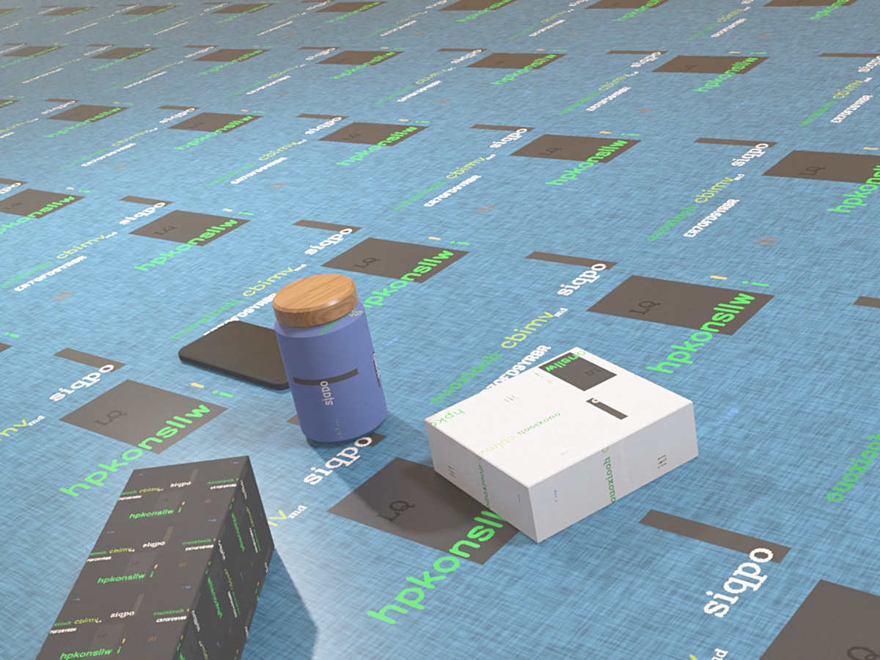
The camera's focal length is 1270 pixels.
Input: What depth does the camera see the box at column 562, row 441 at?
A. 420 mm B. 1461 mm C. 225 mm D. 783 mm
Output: D
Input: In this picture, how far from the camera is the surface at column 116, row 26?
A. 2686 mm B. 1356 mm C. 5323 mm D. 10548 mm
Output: A
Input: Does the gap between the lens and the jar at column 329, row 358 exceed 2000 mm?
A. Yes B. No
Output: B
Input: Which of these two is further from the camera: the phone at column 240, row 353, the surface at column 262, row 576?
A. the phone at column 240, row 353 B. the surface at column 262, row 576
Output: A
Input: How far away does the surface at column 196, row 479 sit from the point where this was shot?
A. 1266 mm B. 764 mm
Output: B
